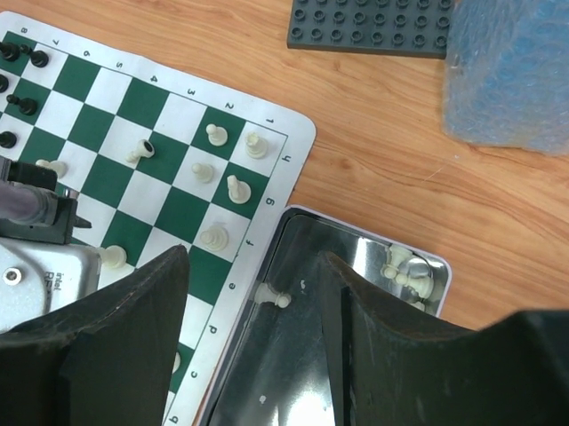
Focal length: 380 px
Prompt: Camera distance of the silver tin located at <276, 374>? Give it in cm.
Response: Approx. 28.6cm.

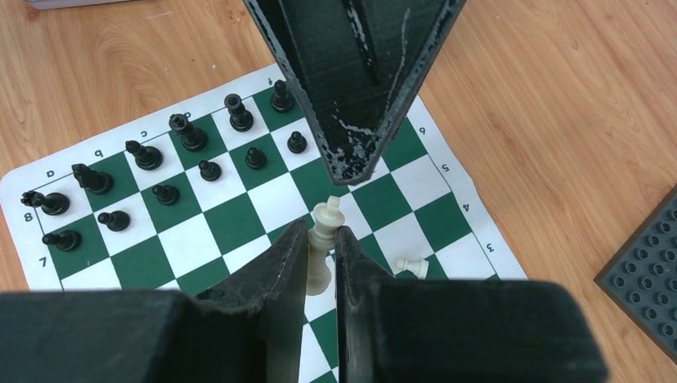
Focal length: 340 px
Prompt: Camera distance of point <169, 285>? Give it in cm.
Response: Approx. 25.2cm.

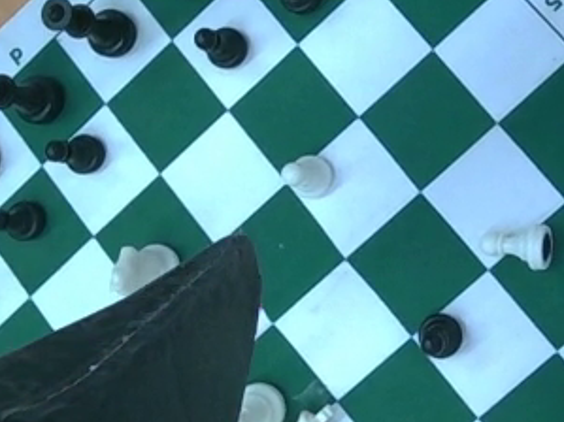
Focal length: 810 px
Prompt: Camera distance of point <174, 245>? Give it in cm.
Response: Approx. 32.8cm.

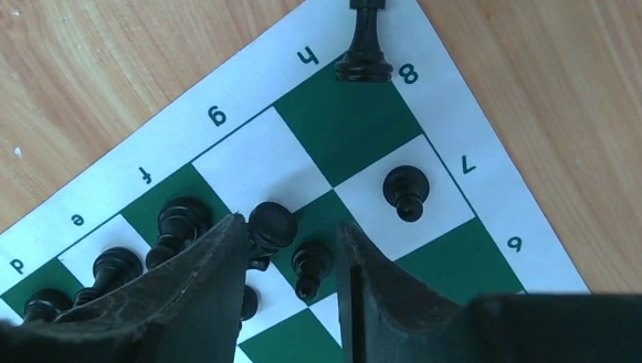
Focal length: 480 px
Prompt: Camera distance of point <533, 187>? Give it in cm.
Response: Approx. 16.7cm.

